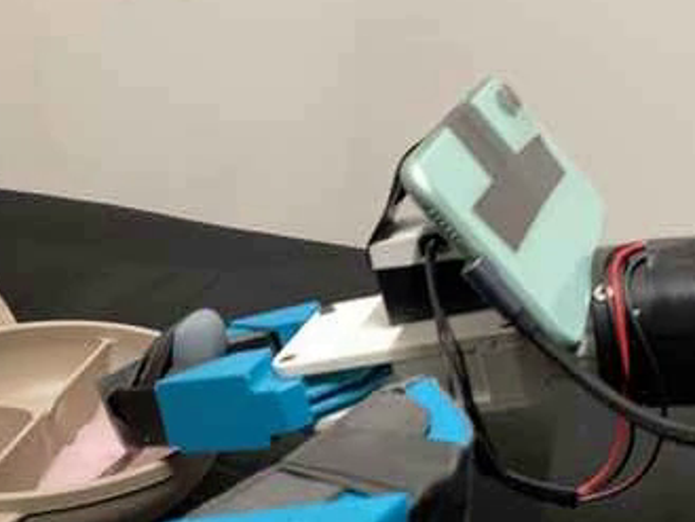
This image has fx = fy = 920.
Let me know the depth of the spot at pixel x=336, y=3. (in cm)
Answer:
roughly 88.1 cm
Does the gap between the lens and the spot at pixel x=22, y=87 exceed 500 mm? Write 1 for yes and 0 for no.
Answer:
1
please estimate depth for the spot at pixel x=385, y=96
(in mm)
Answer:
roughly 915 mm
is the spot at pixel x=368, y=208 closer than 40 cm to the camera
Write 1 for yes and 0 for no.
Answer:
0
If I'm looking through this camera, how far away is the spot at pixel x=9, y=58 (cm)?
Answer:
roughly 103.5 cm
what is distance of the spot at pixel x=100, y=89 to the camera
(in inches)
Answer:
roughly 39.5 in
